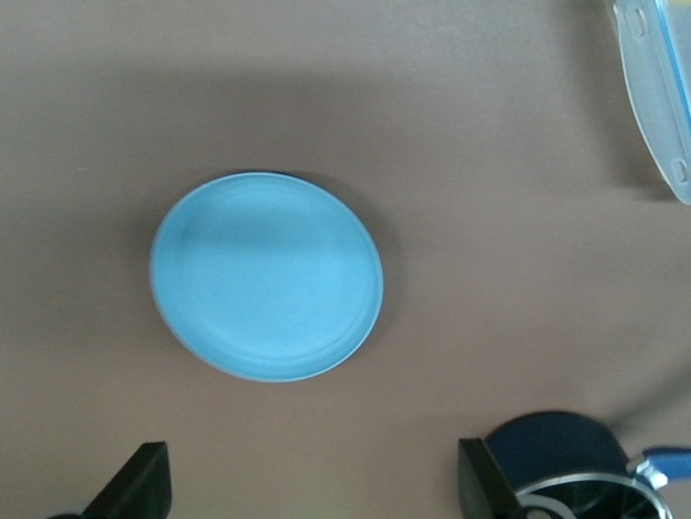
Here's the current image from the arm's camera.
Query: How far back from the lens is the surface at (x=662, y=440)? Reply in plain English.
Result: The distance between the camera and the surface at (x=662, y=440) comes out to 500 millimeters.
Query: How far back from the lens is the surface at (x=637, y=111)? Reply in plain English.
Result: The distance between the camera and the surface at (x=637, y=111) comes out to 328 millimeters.
Query: How far back from the lens is the surface at (x=169, y=6)? Reply in plain English.
Result: The distance between the camera and the surface at (x=169, y=6) comes out to 364 millimeters.
